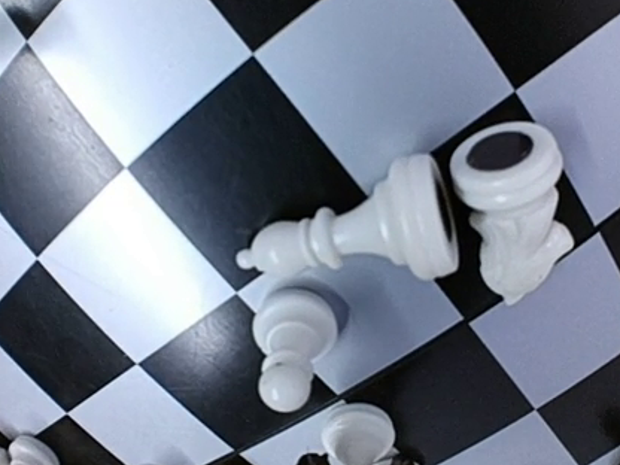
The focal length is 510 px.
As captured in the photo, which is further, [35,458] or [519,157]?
[35,458]

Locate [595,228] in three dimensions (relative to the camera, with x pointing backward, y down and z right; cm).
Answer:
(-8.6, 0.0, 5.4)

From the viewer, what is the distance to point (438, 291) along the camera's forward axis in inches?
3.68

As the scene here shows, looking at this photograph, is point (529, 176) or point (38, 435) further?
point (38, 435)

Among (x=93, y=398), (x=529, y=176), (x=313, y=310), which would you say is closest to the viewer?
(x=529, y=176)

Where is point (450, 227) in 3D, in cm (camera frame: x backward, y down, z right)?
(-7.6, -0.1, 2.2)

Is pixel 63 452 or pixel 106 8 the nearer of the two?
pixel 106 8

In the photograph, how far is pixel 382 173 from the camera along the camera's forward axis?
86 mm

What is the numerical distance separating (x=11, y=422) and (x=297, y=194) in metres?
0.108

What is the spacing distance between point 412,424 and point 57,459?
0.326ft

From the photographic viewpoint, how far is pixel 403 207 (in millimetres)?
70

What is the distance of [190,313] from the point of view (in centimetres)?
9.9

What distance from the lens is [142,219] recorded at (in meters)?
0.093

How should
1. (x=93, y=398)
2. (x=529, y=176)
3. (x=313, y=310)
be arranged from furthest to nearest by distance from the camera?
(x=93, y=398)
(x=313, y=310)
(x=529, y=176)

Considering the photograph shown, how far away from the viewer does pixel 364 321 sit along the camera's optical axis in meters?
0.097

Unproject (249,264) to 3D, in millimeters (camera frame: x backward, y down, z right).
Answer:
(-89, 6, -11)

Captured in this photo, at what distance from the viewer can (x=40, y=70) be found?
3.26 inches

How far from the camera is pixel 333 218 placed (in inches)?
3.25

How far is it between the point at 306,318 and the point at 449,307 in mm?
28

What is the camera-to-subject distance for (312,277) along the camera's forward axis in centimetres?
9.4

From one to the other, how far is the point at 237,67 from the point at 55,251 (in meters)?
0.054

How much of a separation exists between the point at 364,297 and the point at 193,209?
1.41 inches

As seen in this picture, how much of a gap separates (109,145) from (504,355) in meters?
0.088
